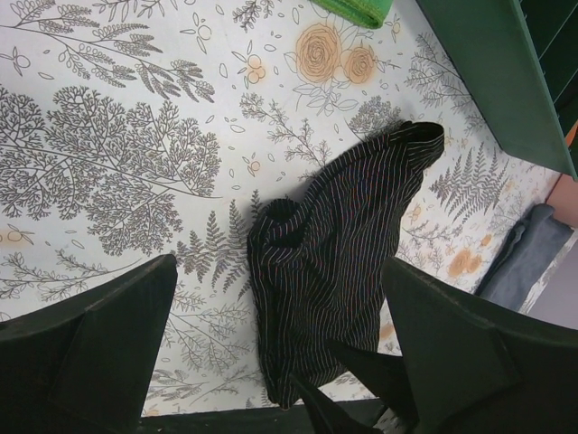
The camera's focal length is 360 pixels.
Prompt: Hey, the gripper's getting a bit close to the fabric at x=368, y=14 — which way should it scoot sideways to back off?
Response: left

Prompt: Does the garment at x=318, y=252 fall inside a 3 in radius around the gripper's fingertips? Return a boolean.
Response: False

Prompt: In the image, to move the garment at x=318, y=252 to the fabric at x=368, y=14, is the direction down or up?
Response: up

